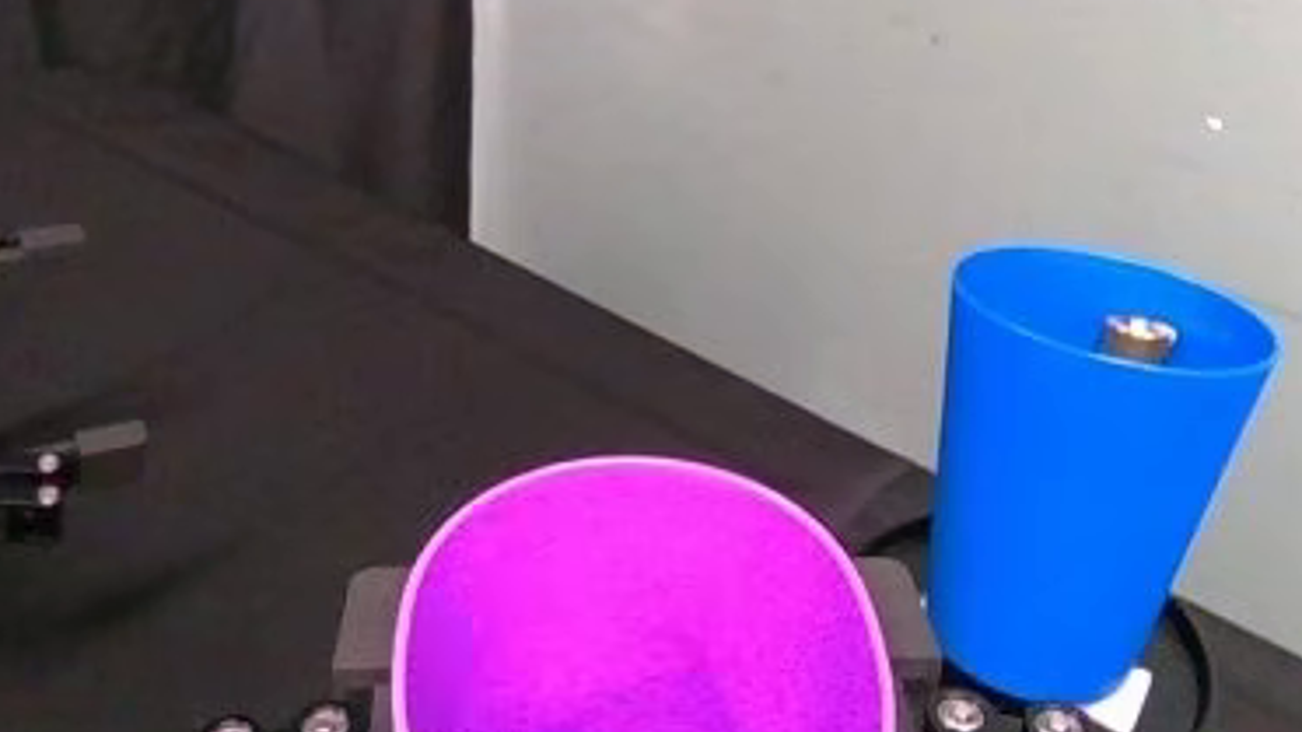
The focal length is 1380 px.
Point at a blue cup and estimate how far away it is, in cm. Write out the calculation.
Pixel: (1083, 457)
Edges: (941, 466), (1213, 488)
Size in the image = sqrt((1213 - 941)^2 + (488 - 466)^2) = 273 px
True size ≈ 5.1 cm
Distance from the camera = focal length * true size / size in the image = 1380 * 5.1 / 273 = 25.8 cm
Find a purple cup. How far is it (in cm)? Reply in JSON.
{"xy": [642, 656], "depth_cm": 16.8}
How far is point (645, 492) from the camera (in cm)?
16.2
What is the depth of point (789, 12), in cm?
84.2
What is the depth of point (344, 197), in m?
0.710
